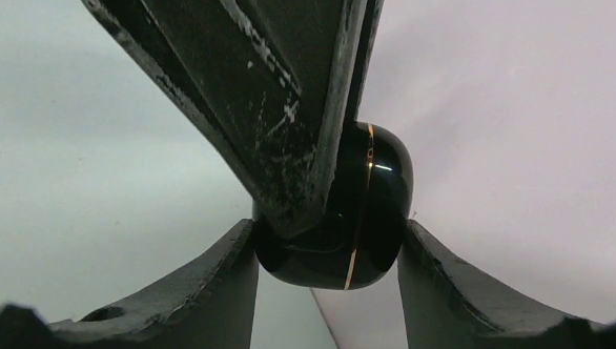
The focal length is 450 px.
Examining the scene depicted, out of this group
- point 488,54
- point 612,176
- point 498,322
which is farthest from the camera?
point 488,54

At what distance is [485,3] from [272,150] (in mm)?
408

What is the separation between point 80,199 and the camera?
0.446 meters

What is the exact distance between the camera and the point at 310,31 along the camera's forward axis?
0.300ft

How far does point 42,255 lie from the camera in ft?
1.300

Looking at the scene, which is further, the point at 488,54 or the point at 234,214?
the point at 234,214

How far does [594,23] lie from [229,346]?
1.347ft

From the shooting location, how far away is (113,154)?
0.496 metres

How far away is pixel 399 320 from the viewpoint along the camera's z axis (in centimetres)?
51.4

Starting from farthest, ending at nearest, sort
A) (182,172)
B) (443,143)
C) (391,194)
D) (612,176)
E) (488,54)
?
(182,172)
(443,143)
(488,54)
(612,176)
(391,194)

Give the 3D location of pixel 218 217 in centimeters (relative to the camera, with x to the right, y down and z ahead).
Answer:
(-10.7, 5.1, 54.6)

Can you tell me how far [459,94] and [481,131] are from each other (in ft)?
0.148

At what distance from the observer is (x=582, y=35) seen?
0.377 m

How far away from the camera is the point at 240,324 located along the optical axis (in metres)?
0.110

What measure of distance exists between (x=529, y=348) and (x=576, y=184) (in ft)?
1.329

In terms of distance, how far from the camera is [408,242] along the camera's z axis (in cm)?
12.5

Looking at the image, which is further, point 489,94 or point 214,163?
point 214,163

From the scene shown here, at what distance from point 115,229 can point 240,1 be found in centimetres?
41.1

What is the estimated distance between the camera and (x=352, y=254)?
0.129 metres

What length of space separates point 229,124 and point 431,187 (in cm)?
40.7

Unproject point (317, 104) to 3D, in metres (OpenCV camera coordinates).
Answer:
(0.002, -0.015, 0.097)

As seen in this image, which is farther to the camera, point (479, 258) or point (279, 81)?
point (479, 258)

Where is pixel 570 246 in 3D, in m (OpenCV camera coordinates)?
(0.239, 0.066, 0.398)
